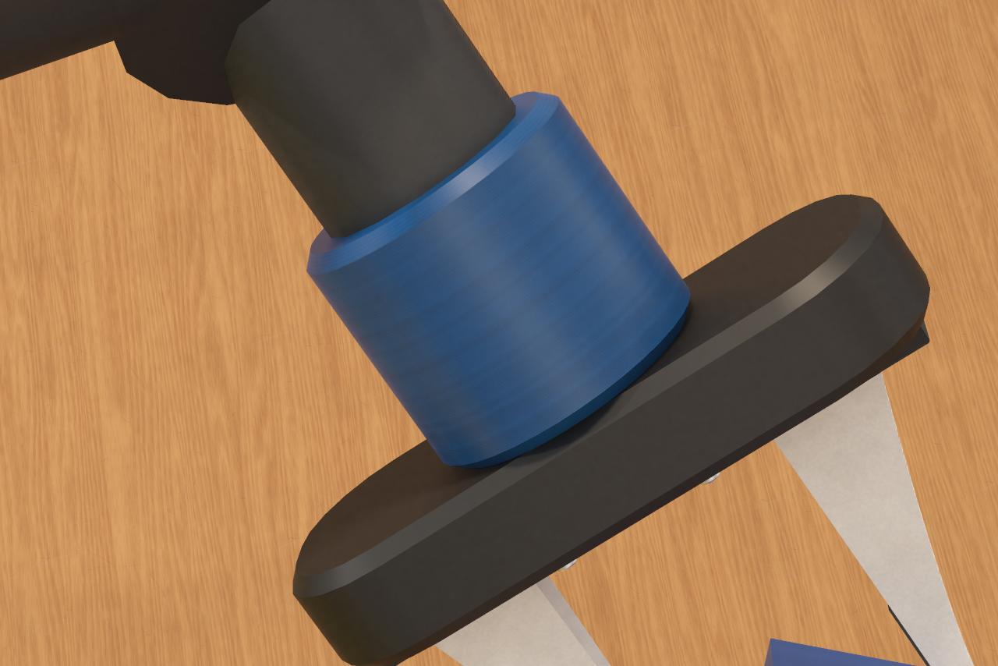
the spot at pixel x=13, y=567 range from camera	1.73 metres.
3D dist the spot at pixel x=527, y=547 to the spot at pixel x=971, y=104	1.52 metres.
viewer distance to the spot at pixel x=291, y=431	1.80 metres.
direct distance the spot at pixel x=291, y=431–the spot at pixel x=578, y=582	0.21 metres.
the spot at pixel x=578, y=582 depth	1.76 metres.
